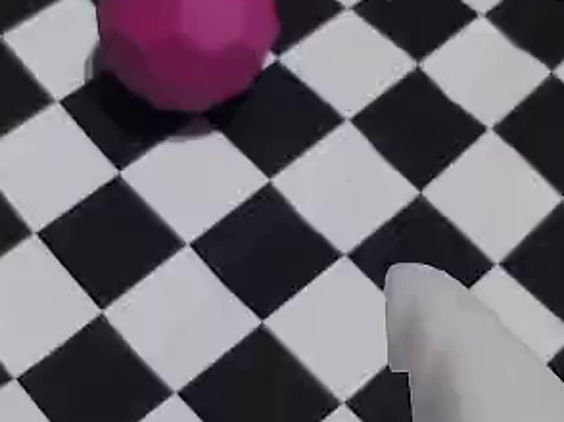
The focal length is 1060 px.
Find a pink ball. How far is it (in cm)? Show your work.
Position in the image: (187, 0)
Edges: (100, 22), (277, 22)
Apparent size = 277 - 100 = 177 px
Actual size ≈ 3.2 cm
Depth = focal length · actual size / apparent size = 1060 · 3.2 / 177 = 19.2 cm
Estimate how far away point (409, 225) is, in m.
0.19
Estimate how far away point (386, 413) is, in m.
0.17
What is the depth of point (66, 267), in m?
0.18
